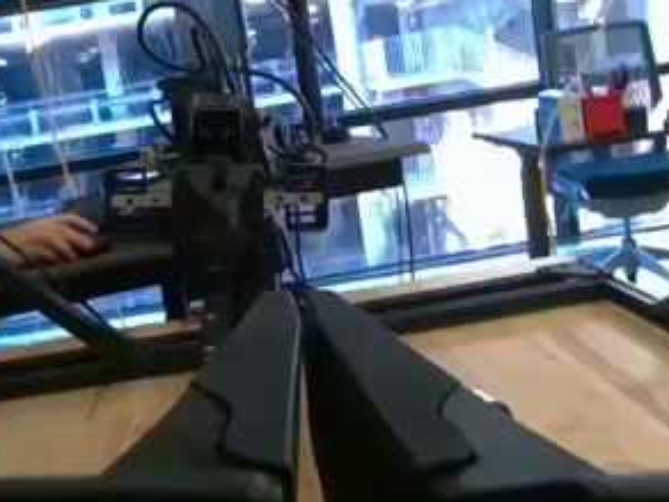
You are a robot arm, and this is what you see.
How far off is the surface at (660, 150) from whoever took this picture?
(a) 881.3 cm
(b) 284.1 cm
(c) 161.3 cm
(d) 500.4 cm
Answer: b
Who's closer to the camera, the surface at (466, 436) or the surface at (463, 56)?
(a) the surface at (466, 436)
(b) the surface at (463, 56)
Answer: a
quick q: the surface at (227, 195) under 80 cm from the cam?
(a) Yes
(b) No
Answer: a
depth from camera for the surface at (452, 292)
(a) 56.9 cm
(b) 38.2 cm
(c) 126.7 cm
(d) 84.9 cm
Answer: d
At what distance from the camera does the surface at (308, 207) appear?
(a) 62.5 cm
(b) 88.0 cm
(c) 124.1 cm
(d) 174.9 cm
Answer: a
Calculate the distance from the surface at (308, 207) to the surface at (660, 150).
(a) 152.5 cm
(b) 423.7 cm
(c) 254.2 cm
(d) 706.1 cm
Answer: c
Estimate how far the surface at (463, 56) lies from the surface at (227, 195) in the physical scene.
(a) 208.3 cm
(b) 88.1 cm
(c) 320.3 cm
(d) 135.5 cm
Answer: c
